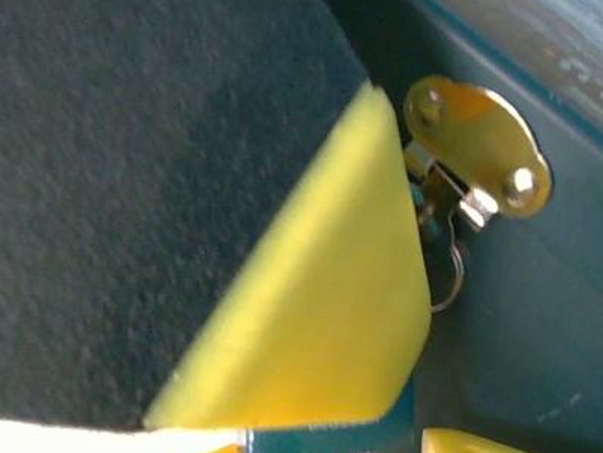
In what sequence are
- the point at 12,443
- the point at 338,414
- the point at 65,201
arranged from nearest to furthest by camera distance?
the point at 65,201
the point at 338,414
the point at 12,443

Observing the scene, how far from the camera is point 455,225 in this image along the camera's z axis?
8.3 cm

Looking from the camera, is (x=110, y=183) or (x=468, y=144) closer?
(x=110, y=183)

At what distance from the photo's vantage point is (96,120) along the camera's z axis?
0.151 feet

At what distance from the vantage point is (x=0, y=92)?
4.4 cm

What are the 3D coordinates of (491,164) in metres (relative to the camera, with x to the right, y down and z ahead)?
(0.025, -0.008, 0.076)

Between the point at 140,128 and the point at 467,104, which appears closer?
the point at 140,128

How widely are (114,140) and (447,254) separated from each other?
53mm

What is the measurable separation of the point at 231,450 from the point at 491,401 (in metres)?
0.040

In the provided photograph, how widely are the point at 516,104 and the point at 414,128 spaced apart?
0.050 ft

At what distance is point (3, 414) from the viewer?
4.3 cm

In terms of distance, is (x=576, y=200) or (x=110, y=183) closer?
(x=110, y=183)

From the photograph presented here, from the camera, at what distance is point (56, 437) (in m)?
0.202

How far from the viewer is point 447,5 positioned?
78 millimetres

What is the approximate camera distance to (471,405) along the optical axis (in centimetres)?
9.1

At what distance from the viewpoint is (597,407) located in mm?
78

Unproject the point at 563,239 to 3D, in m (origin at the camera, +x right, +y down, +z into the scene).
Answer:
(0.034, 0.002, 0.074)

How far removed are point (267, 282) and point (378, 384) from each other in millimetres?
27

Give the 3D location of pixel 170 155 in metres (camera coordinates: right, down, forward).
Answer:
(-0.010, -0.006, 0.048)

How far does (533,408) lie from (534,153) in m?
0.039

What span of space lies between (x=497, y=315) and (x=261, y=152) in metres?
0.050

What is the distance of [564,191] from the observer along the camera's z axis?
7.1cm

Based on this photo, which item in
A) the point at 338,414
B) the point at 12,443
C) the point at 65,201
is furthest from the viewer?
the point at 12,443
